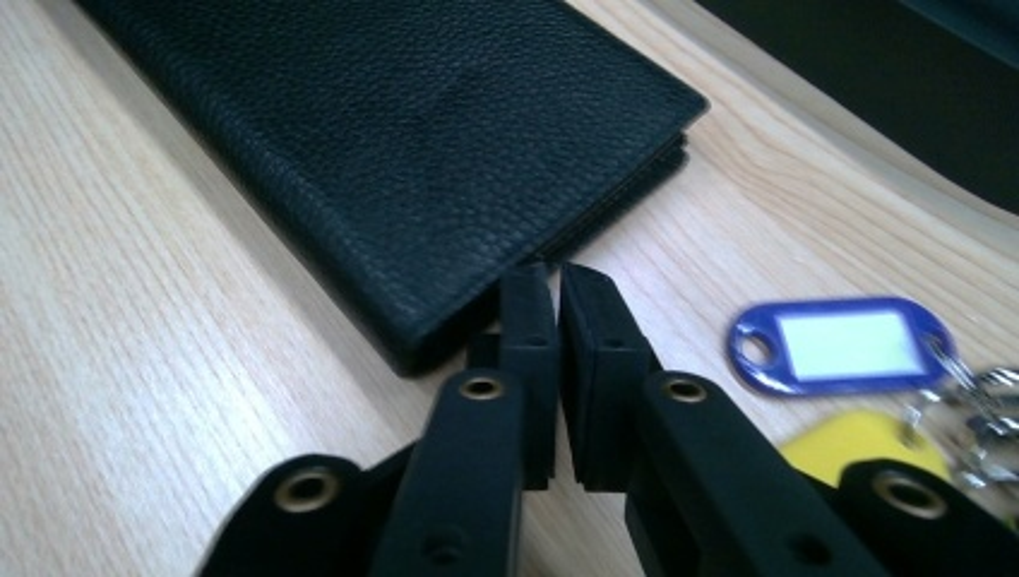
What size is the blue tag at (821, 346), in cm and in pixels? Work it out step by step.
Real span ~ 4.6 cm
Edge pixels: (729, 351), (950, 341)
Span in the image = sqrt((950 - 729)**2 + (351 - 341)**2) = 221 px
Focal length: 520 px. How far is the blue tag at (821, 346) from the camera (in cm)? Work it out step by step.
Depth = focal length * real span / span in the image = 520 * 4.6 / 221 = 10.8 cm
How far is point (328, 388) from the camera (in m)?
0.107
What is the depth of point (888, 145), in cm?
14.1
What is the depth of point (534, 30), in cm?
13.6
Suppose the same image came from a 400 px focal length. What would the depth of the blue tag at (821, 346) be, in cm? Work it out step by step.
Depth = focal length * real span / span in the image = 400 * 4.6 / 221 = 8.3 cm
